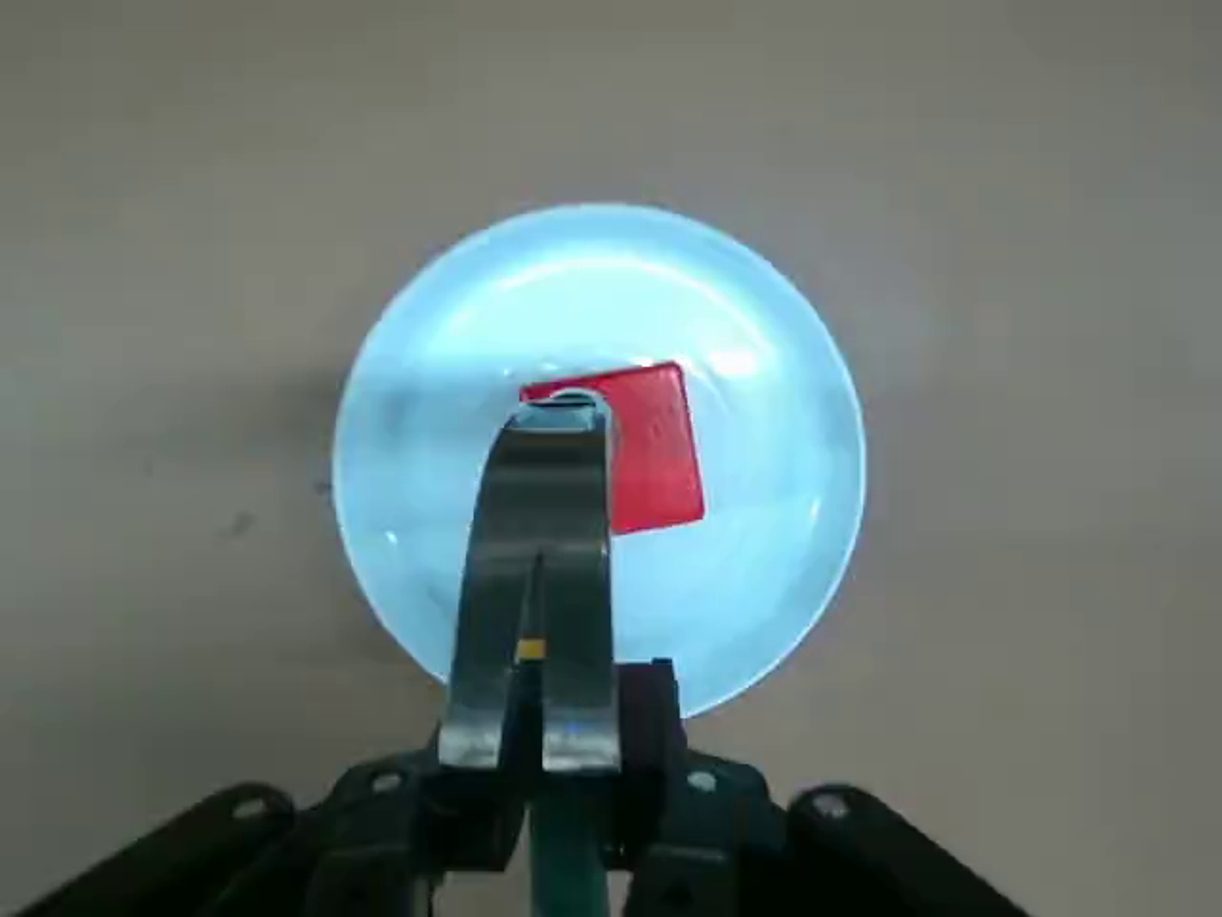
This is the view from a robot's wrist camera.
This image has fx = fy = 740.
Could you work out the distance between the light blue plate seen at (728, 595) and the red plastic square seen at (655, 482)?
approx. 79 millimeters
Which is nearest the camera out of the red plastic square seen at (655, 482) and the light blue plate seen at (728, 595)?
the red plastic square
